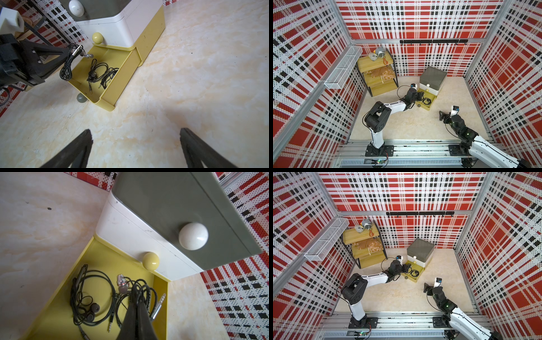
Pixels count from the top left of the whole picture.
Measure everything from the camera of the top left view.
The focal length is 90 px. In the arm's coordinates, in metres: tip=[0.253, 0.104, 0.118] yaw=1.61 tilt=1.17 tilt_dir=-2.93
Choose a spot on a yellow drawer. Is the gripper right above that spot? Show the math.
Yellow drawer: pixel (119, 81)
Going straight down, the gripper lands at: (157, 148)
Gap right in the picture ≈ -0.071 m
Gap up in the picture ≈ 0.134 m
Picture right, in the arm's axes = (cos(yaw), sin(yaw)) = (cos(1.61), sin(1.61)) = (-0.039, 0.999)
Picture up, in the arm's axes = (-sin(yaw), cos(yaw)) = (-0.999, -0.039)
Move = gap right × picture right + gap up × picture up = -0.071 × (-0.039, 0.999) + 0.134 × (-0.999, -0.039) = (-0.131, -0.076) m
New position = tip + move = (0.253, 0.104) + (-0.131, -0.076) = (0.122, 0.028) m
Distance to move = √((-0.131)² + (-0.076)²) = 0.151 m
Lined up (within 0.02 m)? 0.151 ≥ 0.02, so no
